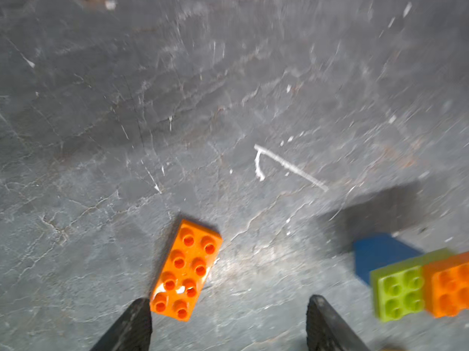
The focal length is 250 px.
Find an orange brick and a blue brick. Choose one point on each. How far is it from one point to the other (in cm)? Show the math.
Orange brick: pixel (197, 243), depth ~ 17.7 cm
Blue brick: pixel (379, 250), depth ~ 20.2 cm
Offset across the image ~ 14.2 cm
Depth offset = 20.2 - 17.7 = 2.5 cm
Total distance = sqrt(offset across the image**2 + depth offset**2) = sqrt(14.2**2 + 2.5**2) = 14.4 cm
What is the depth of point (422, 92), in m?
0.208
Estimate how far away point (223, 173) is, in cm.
18.4
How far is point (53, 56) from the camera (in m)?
0.153
